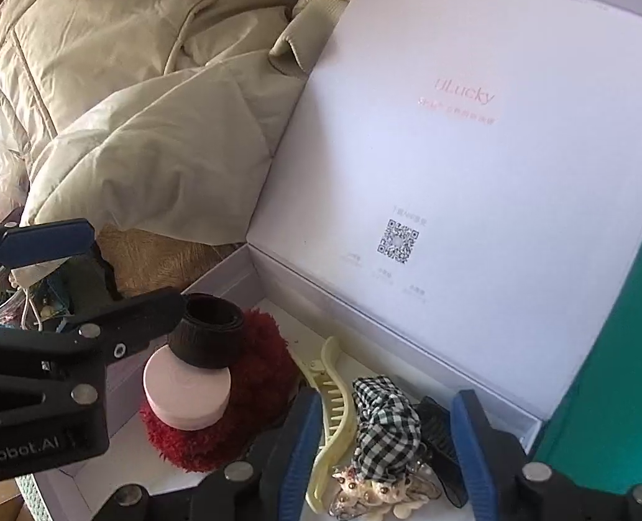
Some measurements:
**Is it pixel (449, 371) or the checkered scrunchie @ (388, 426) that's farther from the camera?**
Pixel (449, 371).

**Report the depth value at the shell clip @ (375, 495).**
Approximately 158 mm.

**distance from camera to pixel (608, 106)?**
Approximately 136 mm.

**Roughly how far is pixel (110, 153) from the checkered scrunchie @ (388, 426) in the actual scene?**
Approximately 208 mm.

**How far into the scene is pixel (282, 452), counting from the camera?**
Approximately 84 mm.

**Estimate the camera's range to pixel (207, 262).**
Approximately 306 mm.

